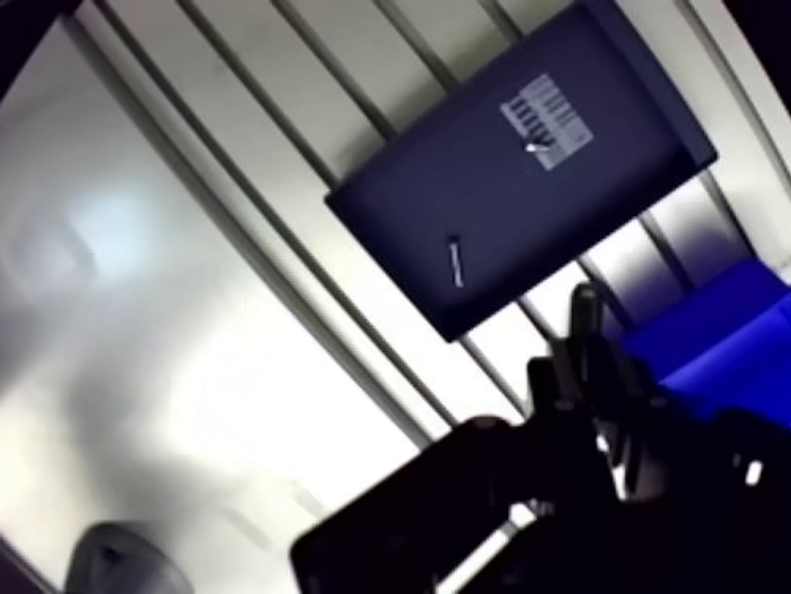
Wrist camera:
Query: Check whether the width of the white striped label seen at (540,114) is under 1 inch. Answer yes or no.
Result: No.
Query: Compute the depth of the white striped label seen at (540,114) in camera coordinates.
Result: Roughly 14.0 inches.
Query: In this picture, how far from the camera is the blue bin seen at (769,376)?
Result: Roughly 16.2 inches.
